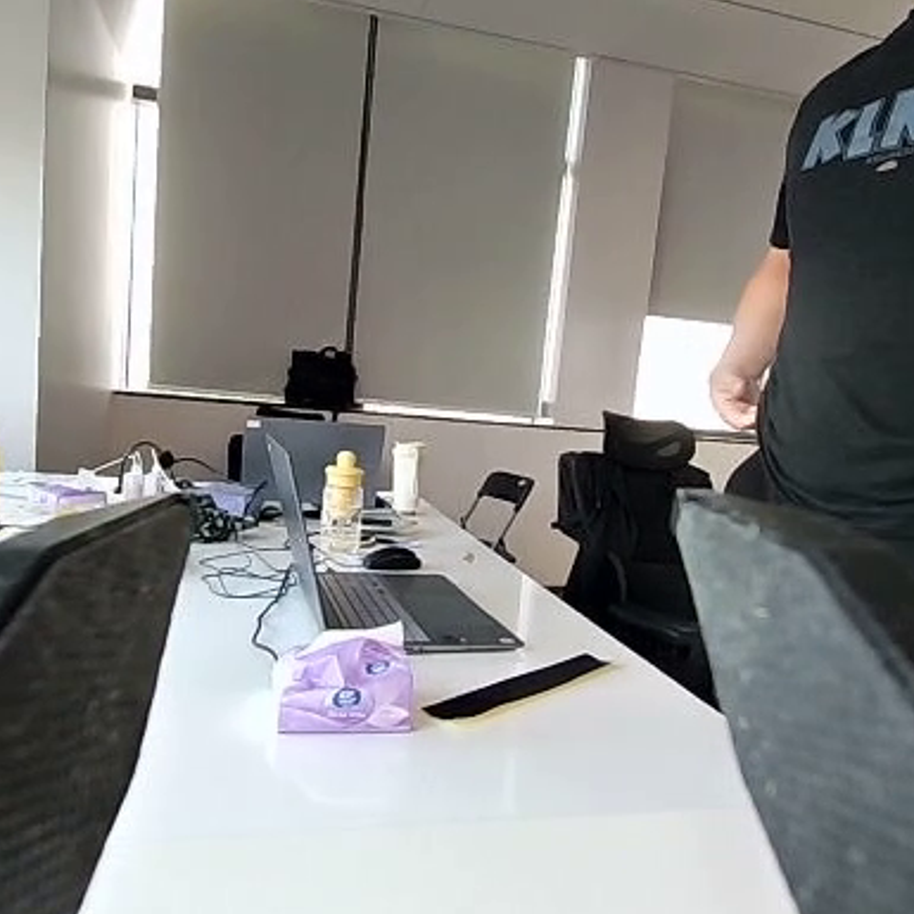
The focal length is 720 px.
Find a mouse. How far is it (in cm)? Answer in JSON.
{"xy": [388, 556], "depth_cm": 121.8}
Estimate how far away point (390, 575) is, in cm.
114.7
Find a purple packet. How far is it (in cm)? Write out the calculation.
Pixel: (345, 682)
Endpoints: (277, 691), (412, 677)
Size in the image = √((412 − 277)² + (691 − 677)²) = 136 px
Actual size ≈ 11.7 cm
Distance = focal length × actual size ÷ size in the image = 720 × 11.7 ÷ 136 = 61.9 cm
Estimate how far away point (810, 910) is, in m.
0.072
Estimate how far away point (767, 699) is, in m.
0.078
